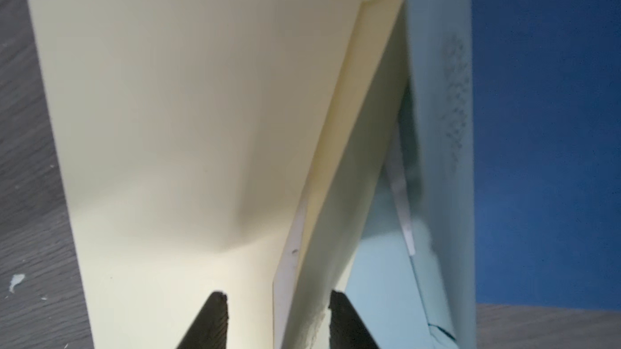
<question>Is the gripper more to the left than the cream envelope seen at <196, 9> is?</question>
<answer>Nope.</answer>
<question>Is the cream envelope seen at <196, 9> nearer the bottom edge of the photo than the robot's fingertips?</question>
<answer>Nope.</answer>
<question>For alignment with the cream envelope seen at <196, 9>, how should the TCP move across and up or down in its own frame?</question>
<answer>Left: 2.4cm and up: 8.0cm.</answer>
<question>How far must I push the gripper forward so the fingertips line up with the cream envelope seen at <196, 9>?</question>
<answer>About 2.3cm.</answer>
